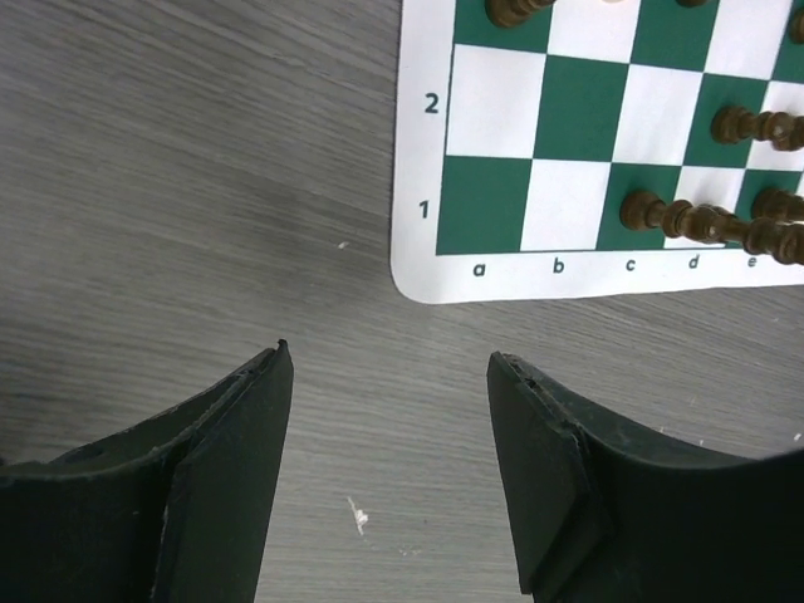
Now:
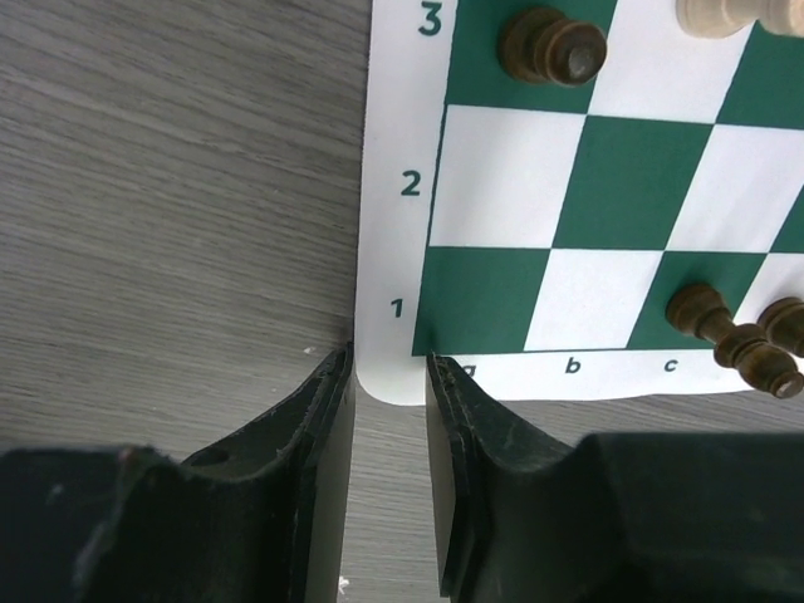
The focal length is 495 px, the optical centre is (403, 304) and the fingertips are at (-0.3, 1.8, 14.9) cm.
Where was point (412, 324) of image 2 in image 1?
[436, 225]
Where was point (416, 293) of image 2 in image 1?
[438, 196]
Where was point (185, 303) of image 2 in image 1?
[246, 196]
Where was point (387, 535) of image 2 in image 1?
[403, 456]
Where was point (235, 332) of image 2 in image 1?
[283, 225]
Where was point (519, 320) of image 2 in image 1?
[515, 223]
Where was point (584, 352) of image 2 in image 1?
[565, 253]
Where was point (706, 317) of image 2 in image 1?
[650, 207]
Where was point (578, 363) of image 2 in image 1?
[562, 263]
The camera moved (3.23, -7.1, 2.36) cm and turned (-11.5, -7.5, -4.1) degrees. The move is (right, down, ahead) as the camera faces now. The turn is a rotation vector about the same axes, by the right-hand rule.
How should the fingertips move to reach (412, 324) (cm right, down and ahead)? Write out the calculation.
Match in image 1: (436, 225)
Lens distortion: small
Without the rotation = (436, 225) rotated by (11.5, 7.5, 4.1) degrees = (516, 121)
Shift in y = 121 - 324 = -203 px
Pixels from centre = 121 - 304 = -183 px
Depth = (focal length × move down - pixels from centre × move ahead) / shift = (495 × (-7.1) - (-183) × 2.36) / (-203) = (-3514.5 - (-431.88)) / (-203) = -3082.62 / (-203) = 15.2 cm
Right of the camera = (x - centre x) × depth / focal length = (412 - 403) × 15.2 / 495 = 0.3 cm
Down from the camera = (y - centre y) × depth / focal length = (324 - 304) × 15.2 / 495 = 0.6 cm
From the fingertips = (right, down, depth) - fingertips = (0.3, 0.6, 15.2) - (-0.3, 1.8, 14.9) = (0.6, -1.2, 0.3) cm
Between the fingers? maybe
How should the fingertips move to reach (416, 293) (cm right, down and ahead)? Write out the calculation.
Match in image 1: (438, 196)
Lens distortion: small
Without the rotation = (438, 196) rotated by (11.5, 7.5, 4.1) degrees = (521, 88)
Shift in y = 88 - 293 = -205 px
Pixels from centre = 88 - 304 = -216 px
Depth = (focal length × move down - pixels from centre × move ahead) / shift = (495 × (-7.1) - (-216) × 2.36) / (-205) = (-3514.5 - (-509.76)) / (-205) = -3004.74 / (-205) = 14.7 cm
Right of the camera = (x - centre x) × depth / focal length = (416 - 403) × 14.7 / 495 = 0.4 cm
Down from the camera = (y - centre y) × depth / focal length = (293 - 304) × 14.7 / 495 = -0.3 cm
From the fingertips = (right, down, depth) - fingertips = (0.4, -0.3, 14.7) - (-0.3, 1.8, 14.9) = (0.7, -2.1, -0.2) cm
Between the fingers? maybe
